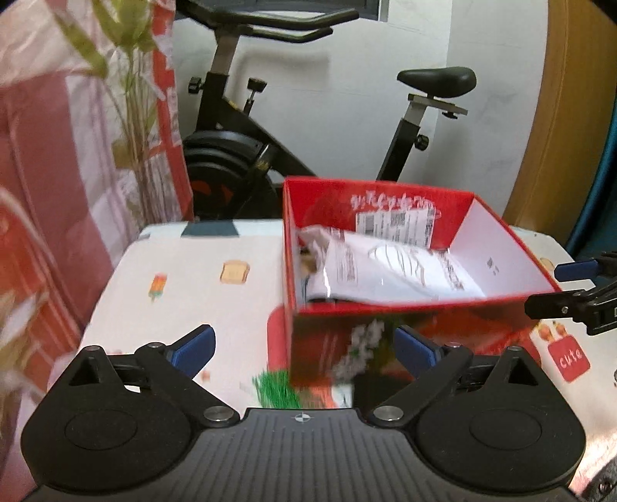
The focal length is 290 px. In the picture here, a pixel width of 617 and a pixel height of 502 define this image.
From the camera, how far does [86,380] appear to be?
6.9cm

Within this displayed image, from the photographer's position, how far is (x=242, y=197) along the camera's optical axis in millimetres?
833

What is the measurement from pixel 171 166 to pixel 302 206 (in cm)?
38.2

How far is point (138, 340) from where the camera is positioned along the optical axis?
0.960ft

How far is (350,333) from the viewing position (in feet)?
0.702

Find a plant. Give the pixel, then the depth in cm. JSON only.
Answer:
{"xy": [131, 97], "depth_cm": 35.7}

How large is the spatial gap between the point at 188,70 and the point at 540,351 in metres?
1.196

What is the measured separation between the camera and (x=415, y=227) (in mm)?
407

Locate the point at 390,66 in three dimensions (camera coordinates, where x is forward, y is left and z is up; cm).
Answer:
(84.8, -31.7, 70.8)

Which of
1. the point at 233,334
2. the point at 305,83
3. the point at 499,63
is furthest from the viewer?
the point at 305,83

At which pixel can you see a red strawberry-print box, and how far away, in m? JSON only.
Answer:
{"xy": [450, 325], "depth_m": 0.219}

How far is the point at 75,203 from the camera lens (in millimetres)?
270

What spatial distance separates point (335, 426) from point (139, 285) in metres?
0.391

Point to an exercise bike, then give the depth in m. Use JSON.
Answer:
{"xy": [270, 154], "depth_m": 0.771}

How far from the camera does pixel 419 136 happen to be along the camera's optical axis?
2.508 feet

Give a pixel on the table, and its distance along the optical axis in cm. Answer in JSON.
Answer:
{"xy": [184, 293], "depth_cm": 36.1}

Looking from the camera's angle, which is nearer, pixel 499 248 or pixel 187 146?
pixel 499 248

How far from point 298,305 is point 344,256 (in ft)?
0.397

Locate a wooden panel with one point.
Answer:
(559, 135)

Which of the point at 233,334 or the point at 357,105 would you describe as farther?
the point at 357,105

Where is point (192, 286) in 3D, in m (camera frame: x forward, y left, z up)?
(0.371, 0.153, -0.037)

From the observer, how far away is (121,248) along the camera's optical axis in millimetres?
400

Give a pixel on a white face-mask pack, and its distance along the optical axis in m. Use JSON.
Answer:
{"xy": [390, 276], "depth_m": 0.315}
